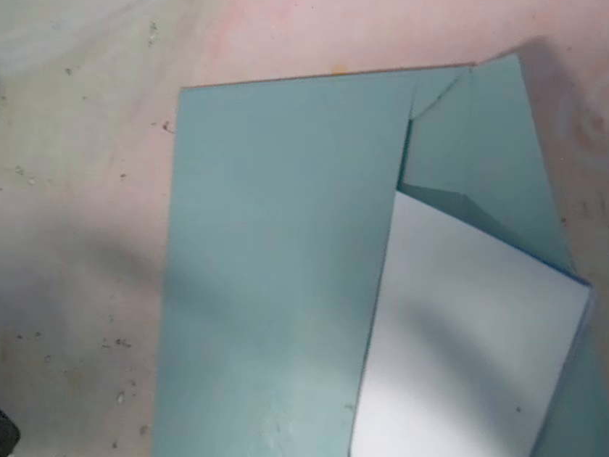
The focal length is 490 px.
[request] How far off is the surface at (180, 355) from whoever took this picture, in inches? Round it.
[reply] 7 inches
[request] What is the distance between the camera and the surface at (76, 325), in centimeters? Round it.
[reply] 21 centimeters
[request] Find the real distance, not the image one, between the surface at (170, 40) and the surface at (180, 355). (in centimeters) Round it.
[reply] 11 centimeters
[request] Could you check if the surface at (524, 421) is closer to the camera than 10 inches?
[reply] yes
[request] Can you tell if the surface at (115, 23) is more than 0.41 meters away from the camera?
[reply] no
